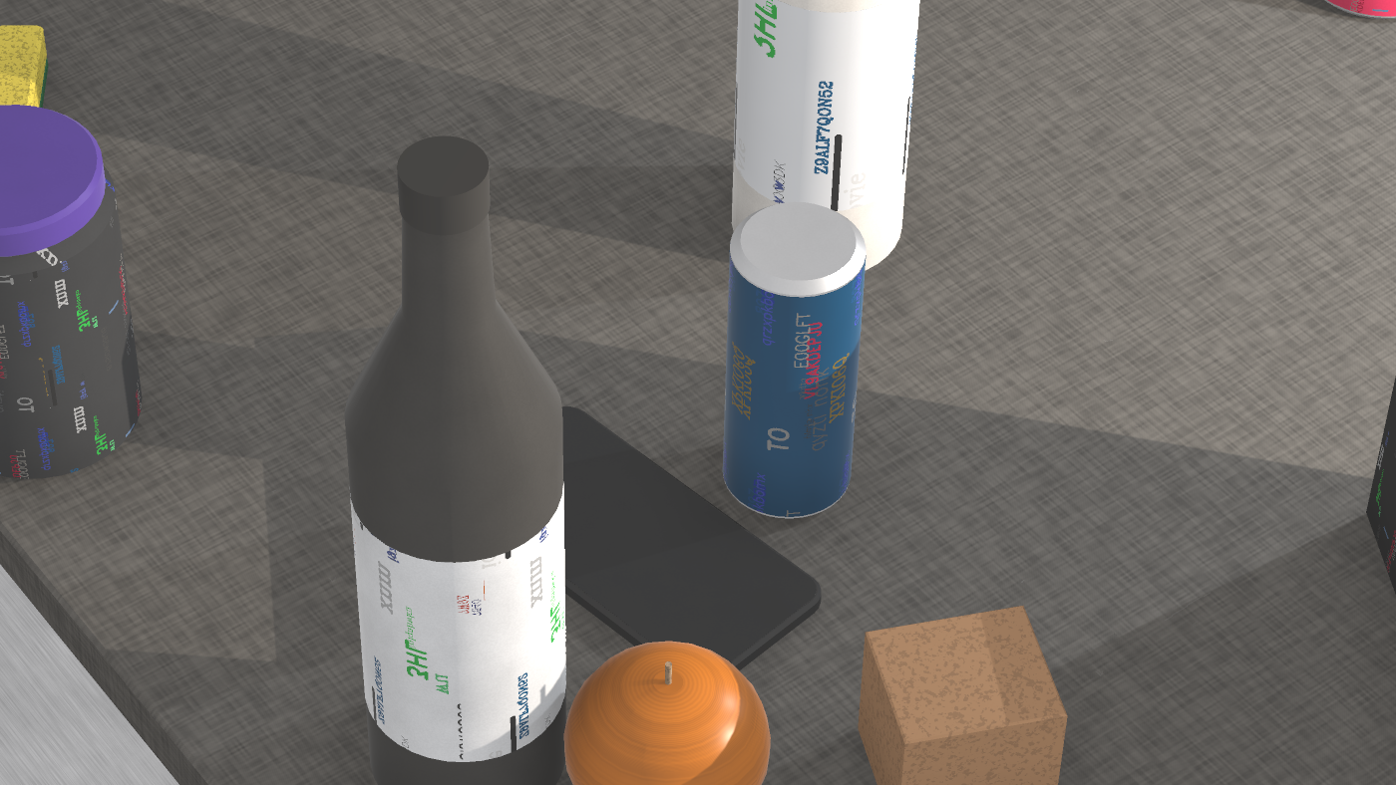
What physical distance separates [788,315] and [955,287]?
20.2 centimetres

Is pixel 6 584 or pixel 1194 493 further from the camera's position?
pixel 6 584

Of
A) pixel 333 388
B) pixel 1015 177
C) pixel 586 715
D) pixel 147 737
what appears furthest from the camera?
pixel 1015 177

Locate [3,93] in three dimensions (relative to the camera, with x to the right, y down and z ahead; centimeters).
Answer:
(-31.2, -13.4, 163.2)

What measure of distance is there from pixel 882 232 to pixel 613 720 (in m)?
0.340

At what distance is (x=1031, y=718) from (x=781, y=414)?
0.575 feet

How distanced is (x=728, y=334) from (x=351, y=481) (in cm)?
21.8

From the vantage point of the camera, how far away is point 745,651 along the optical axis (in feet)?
4.686

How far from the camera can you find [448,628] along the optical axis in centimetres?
129.2

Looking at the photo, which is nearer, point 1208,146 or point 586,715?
point 586,715

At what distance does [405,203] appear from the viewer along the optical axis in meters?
1.187

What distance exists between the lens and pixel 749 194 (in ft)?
5.175

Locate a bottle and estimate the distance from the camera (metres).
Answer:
(458,507), 1.248 metres

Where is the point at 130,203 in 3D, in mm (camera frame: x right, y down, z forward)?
(-253, -84, 1618)

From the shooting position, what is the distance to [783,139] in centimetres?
153.9

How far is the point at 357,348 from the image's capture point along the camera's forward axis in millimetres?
1556

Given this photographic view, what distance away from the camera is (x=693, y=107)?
167.1 centimetres

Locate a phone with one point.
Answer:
(668, 555)

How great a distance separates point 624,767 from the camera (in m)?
1.324
